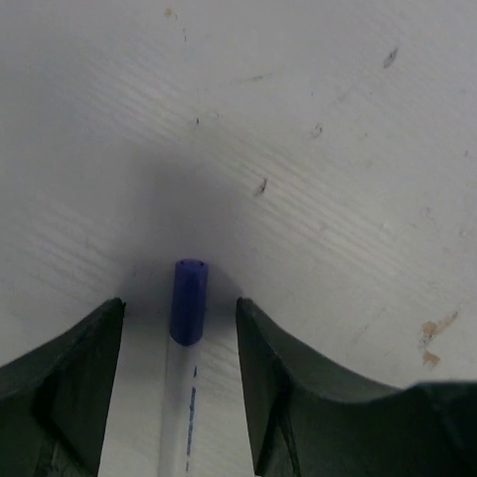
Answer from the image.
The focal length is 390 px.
What's your best estimate of how long the dark blue cap at <188, 298> is? 34mm.
will need to grip the dark blue cap at <188, 298>, how wide is it 13mm.
Tell me the distance from the camera to the white pen at <180, 407>. 162mm.
Find the depth of the dark blue cap at <188, 298>. 145mm.
